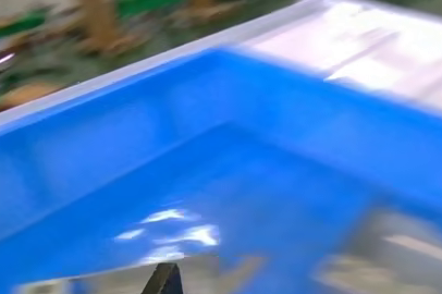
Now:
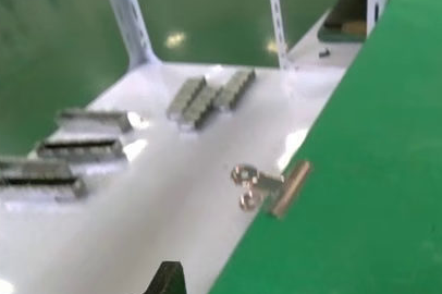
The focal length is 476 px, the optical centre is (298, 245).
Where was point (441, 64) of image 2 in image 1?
out of view
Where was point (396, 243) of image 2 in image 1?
out of view
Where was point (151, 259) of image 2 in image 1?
out of view
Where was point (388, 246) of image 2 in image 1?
out of view
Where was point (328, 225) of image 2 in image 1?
out of view
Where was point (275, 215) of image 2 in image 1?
out of view
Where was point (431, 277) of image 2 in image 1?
out of view
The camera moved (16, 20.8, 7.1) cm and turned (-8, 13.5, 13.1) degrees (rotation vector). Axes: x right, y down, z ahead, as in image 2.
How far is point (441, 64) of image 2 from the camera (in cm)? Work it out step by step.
Same point in image 1: out of view, so can't triangulate
Estimated depth ≈ 49.0 cm
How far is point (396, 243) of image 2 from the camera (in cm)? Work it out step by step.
Same point in image 1: out of view, so can't triangulate
Estimated depth ≈ 33.3 cm
